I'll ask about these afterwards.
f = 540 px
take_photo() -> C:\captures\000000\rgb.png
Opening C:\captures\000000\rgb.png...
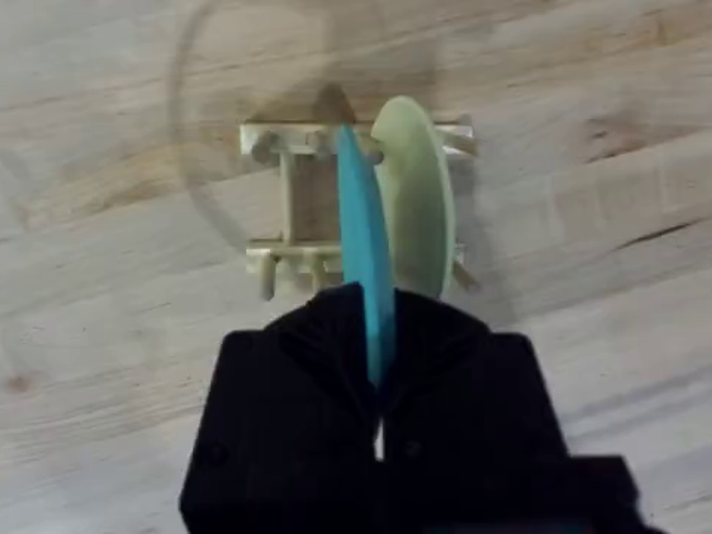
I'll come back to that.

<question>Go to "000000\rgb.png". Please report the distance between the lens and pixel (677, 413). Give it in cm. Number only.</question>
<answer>39.0</answer>
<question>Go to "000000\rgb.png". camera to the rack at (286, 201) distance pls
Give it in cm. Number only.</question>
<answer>30.4</answer>
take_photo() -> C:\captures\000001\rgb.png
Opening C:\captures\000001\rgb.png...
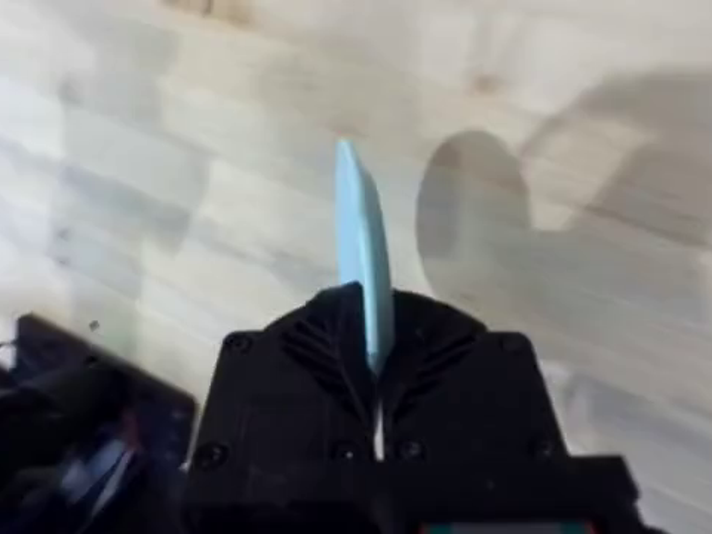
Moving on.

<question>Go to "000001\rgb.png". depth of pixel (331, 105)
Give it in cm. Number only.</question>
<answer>35.2</answer>
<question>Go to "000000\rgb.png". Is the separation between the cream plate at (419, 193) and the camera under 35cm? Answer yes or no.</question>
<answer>Yes.</answer>
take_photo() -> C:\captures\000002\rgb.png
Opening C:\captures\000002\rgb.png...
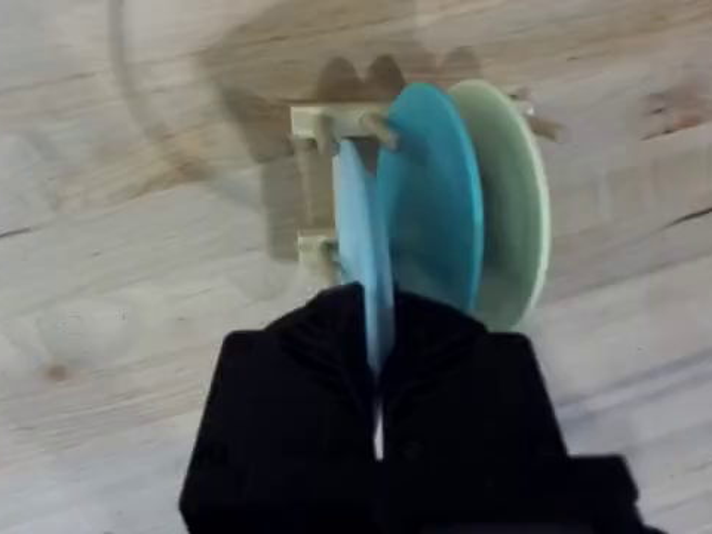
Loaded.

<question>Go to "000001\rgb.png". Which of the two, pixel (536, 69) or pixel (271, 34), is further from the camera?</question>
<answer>pixel (271, 34)</answer>
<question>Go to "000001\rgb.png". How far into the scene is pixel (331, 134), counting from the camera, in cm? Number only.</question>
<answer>35.7</answer>
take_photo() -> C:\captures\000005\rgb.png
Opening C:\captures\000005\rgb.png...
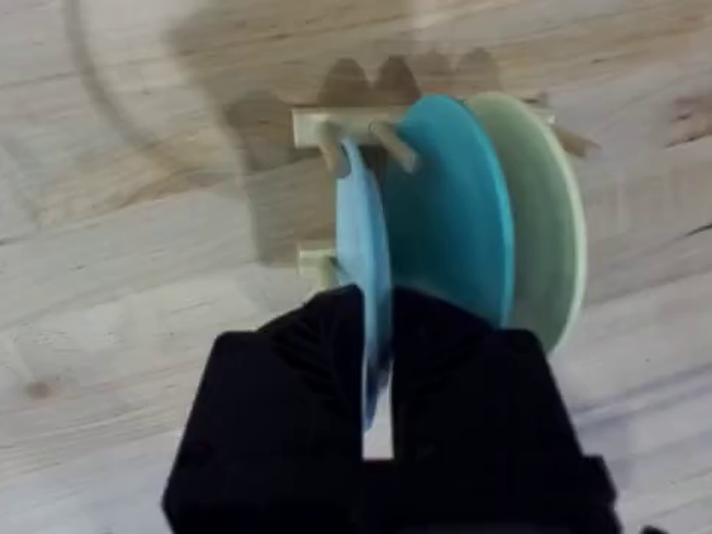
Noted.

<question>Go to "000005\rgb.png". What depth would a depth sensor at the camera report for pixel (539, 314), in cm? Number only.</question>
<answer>19.8</answer>
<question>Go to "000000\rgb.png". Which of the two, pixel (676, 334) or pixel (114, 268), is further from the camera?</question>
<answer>pixel (676, 334)</answer>
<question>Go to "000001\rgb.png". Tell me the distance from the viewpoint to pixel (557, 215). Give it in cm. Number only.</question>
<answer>31.4</answer>
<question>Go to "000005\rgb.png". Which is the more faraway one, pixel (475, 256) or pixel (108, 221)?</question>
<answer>pixel (108, 221)</answer>
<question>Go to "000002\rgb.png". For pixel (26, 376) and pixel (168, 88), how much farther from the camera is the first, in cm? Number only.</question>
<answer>5.0</answer>
